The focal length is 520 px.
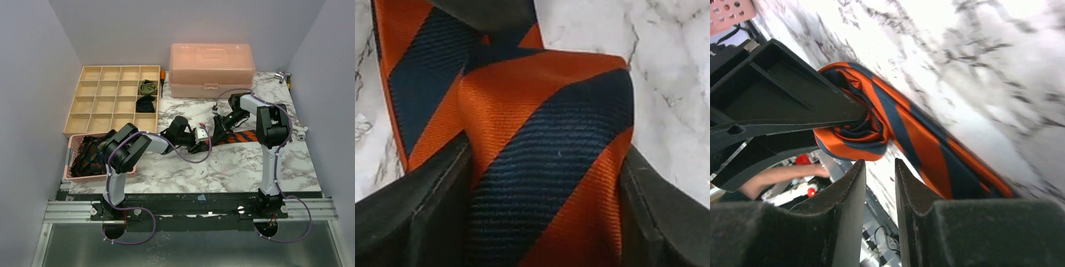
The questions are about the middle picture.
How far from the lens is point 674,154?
6.27 inches

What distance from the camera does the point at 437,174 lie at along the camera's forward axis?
11.0 cm

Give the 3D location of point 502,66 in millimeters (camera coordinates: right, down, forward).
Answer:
(-7, -17, 132)

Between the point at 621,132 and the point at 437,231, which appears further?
the point at 621,132

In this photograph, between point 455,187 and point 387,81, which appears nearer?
point 455,187

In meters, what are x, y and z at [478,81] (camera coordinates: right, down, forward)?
(-0.013, -0.013, 0.127)

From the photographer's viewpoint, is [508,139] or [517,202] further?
[508,139]

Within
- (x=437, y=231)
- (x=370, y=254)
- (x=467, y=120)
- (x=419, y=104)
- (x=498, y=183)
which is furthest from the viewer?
(x=419, y=104)

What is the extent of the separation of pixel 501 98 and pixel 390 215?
4.2 centimetres

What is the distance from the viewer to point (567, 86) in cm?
12.2

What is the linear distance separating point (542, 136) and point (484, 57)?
0.108ft

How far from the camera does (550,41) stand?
17.0 centimetres

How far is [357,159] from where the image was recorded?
16.9 cm

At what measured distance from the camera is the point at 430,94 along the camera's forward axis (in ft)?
0.532

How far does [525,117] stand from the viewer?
0.384 feet

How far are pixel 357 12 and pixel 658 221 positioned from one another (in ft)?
0.438

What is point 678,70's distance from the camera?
16.4 centimetres

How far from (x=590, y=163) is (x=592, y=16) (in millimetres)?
72

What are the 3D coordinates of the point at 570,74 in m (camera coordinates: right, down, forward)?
(0.009, -0.015, 0.127)

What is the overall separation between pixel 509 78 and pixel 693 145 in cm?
6.6

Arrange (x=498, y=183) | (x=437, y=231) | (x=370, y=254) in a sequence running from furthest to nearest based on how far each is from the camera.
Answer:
1. (x=498, y=183)
2. (x=437, y=231)
3. (x=370, y=254)

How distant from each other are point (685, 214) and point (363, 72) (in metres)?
0.122

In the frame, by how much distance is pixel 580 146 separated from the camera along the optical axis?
11.5cm
